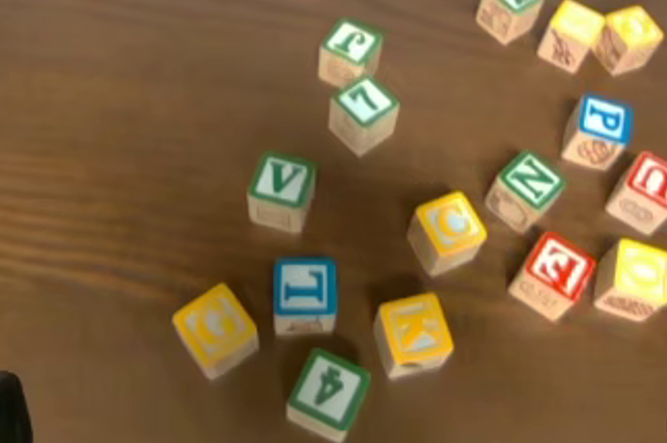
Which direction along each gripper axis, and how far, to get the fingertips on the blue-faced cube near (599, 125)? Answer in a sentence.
Go 15.1 cm to the right, 7.7 cm down and 30.0 cm forward.
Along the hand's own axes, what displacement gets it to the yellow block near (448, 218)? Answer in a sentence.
Measured from the fingertips in the gripper frame, the yellow block near (448, 218) lies 5.5 cm to the right, 10.6 cm down and 24.1 cm forward.
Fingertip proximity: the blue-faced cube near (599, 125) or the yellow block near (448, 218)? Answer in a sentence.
I'd say the yellow block.
